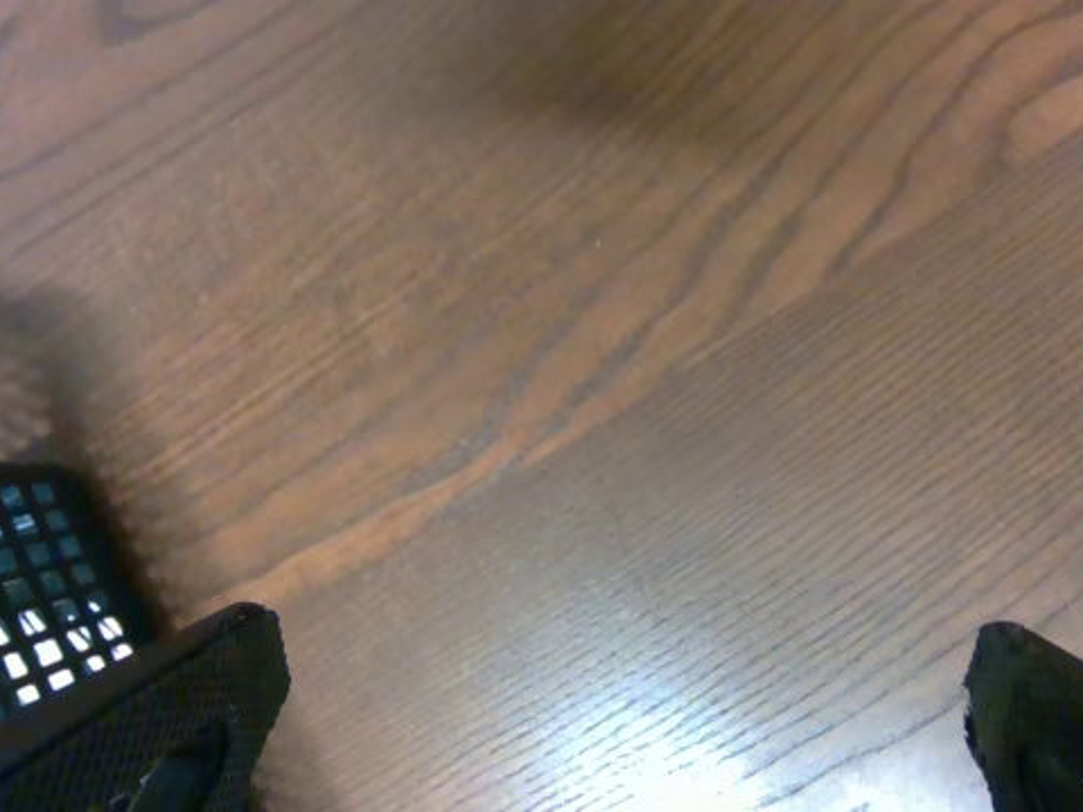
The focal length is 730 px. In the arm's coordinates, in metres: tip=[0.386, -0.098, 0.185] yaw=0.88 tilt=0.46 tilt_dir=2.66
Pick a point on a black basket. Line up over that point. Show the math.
Black basket: at (19, 583)
Spot straight below the gripper: (673, 503)
Gap right in the image ~ -0.231 m
Gap up in the image ~ -0.026 m
Image right, in the arm's axes = (cos(yaw), sin(yaw)) = (cos(0.88), sin(0.88)) = (0.637, 0.771)
Image up, in the arm's axes = (-sin(yaw), cos(yaw)) = (-0.771, 0.637)
Move = gap right * image right + gap up * image up = -0.231 * (0.637, 0.771) + (-0.026) * (-0.771, 0.637) = (-0.127, -0.195) m
Target = tip + move = (0.386, -0.098) + (-0.127, -0.195) = (0.259, -0.293) m
Length of the move = sqrt((-0.127)**2 + (-0.195)**2) = 0.233 m
Lined up to begin with (within 0.02 m)? 0.233 >= 0.02, so no
